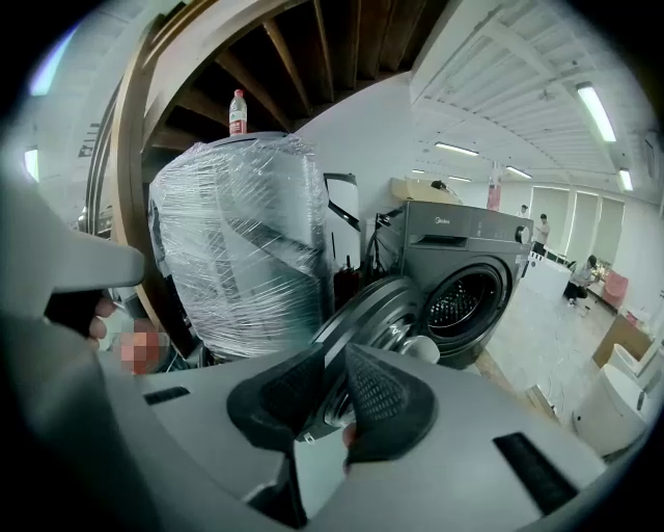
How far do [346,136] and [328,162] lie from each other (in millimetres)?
345

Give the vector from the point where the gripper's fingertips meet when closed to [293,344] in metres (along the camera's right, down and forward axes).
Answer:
(-0.160, 0.247, 0.463)

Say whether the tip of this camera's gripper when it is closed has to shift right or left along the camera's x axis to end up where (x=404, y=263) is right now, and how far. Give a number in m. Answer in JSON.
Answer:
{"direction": "right", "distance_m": 0.217}

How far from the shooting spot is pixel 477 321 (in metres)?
0.559

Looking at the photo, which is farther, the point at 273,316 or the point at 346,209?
the point at 346,209

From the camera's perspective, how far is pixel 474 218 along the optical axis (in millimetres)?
369

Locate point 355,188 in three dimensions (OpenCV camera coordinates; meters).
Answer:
(0.166, -0.665, 1.223)

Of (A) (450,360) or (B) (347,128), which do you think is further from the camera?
(B) (347,128)

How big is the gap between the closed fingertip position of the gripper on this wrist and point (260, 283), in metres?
0.426

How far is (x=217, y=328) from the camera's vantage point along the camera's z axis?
52.5 centimetres

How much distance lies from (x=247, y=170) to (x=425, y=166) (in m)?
5.205

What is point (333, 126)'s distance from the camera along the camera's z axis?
52.04 inches

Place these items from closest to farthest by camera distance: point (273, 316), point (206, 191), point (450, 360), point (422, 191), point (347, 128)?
point (206, 191)
point (273, 316)
point (450, 360)
point (422, 191)
point (347, 128)

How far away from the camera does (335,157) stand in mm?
1465

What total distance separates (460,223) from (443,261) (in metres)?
0.124

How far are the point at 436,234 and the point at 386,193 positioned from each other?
4.783 feet

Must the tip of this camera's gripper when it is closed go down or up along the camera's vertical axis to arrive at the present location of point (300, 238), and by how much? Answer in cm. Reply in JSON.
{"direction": "up", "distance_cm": 14.6}

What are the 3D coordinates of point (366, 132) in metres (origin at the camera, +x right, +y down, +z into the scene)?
(0.335, -1.452, 1.355)

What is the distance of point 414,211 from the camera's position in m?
0.398

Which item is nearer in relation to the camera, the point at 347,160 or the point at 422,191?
the point at 422,191

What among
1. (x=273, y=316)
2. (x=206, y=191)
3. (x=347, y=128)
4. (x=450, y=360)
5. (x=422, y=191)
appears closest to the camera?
(x=206, y=191)

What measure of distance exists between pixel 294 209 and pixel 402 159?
5.630ft

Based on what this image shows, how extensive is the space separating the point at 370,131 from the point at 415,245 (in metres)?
1.683

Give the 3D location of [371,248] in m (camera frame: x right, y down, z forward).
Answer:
(0.241, -0.126, 1.013)

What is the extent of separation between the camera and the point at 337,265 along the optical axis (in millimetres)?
1323

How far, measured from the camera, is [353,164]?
1500 millimetres

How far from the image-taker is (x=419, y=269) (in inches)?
17.83
